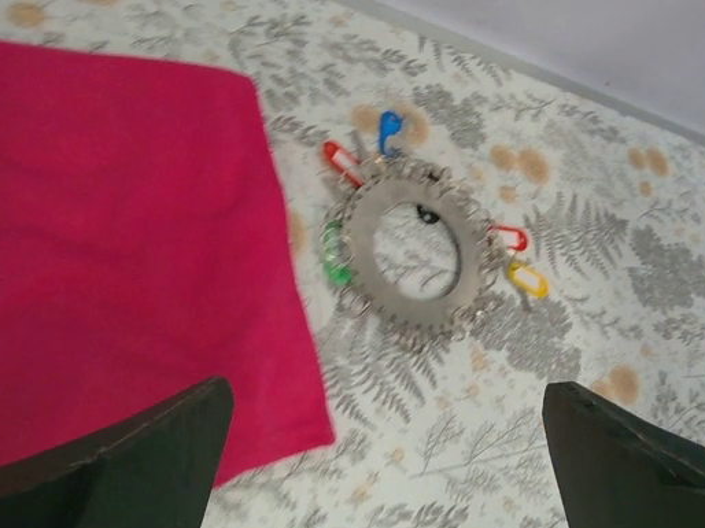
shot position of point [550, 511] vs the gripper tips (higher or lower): Lower
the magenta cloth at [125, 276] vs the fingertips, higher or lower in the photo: Higher
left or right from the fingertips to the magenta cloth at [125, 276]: Left
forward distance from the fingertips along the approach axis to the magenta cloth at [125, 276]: 14.7 cm
